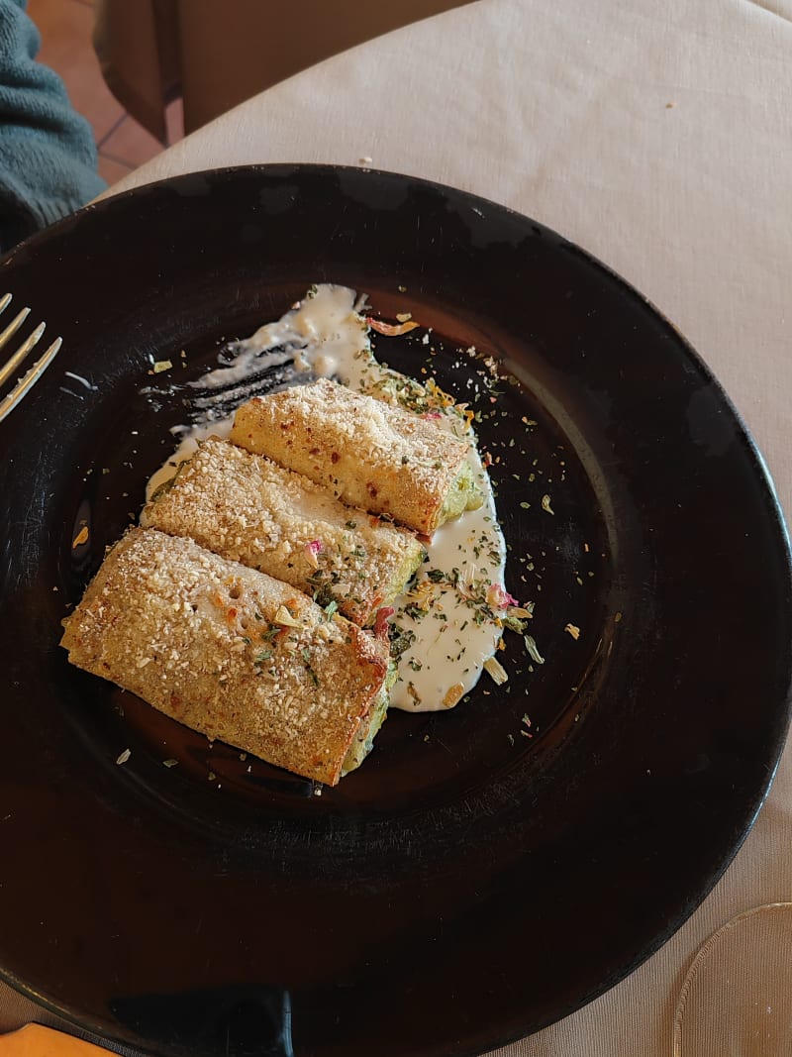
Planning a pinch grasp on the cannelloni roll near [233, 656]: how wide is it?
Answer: About 5.7 centimeters, judging by the image.
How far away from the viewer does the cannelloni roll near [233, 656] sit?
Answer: It's roughly 37.7 centimeters from the lens.
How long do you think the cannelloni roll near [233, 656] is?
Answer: 10.8 centimeters end to end.
